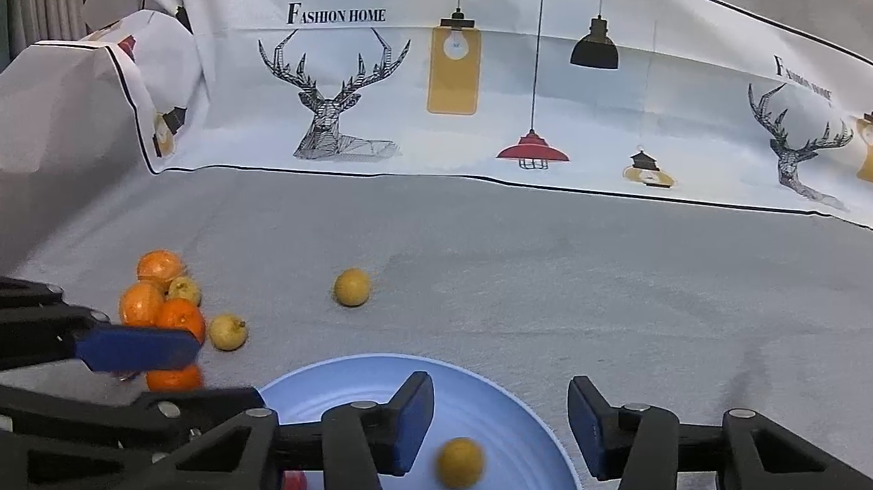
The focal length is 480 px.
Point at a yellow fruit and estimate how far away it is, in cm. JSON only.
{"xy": [461, 456], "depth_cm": 23.4}
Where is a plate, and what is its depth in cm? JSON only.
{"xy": [529, 476], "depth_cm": 24.1}
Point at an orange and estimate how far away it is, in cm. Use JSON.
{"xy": [141, 302], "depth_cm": 26.9}
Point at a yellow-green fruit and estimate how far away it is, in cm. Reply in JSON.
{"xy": [352, 287], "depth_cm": 33.5}
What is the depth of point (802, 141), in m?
0.548
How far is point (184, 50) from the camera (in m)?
0.467
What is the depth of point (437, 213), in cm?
43.6
